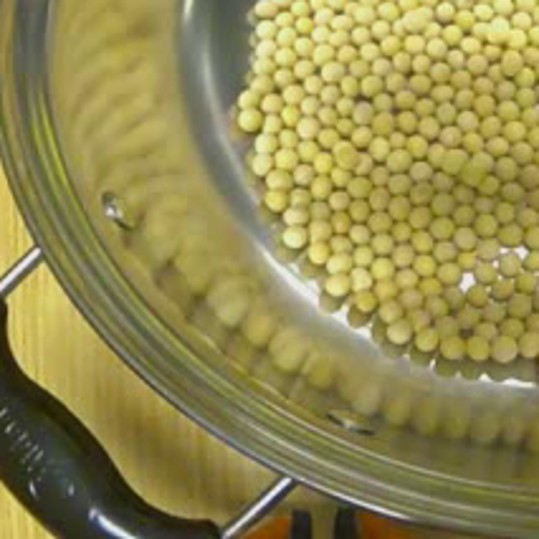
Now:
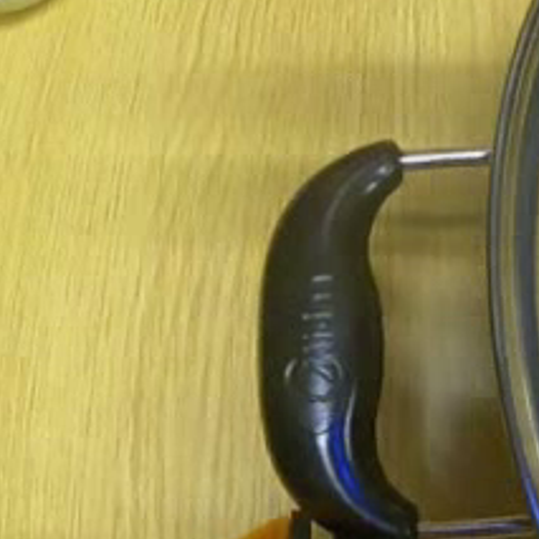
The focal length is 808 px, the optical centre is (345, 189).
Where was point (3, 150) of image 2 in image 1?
out of view
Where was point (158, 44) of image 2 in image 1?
out of view
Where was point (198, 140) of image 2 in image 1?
out of view
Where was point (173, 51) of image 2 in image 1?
out of view
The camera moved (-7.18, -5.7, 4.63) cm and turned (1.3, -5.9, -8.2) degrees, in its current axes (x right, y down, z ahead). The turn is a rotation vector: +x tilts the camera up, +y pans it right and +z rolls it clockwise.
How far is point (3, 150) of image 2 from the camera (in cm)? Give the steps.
In image 1: out of view, so can't triangulate
Depth ≈ 23.0 cm
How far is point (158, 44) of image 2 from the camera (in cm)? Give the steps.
In image 1: out of view, so can't triangulate
Depth ≈ 23.8 cm
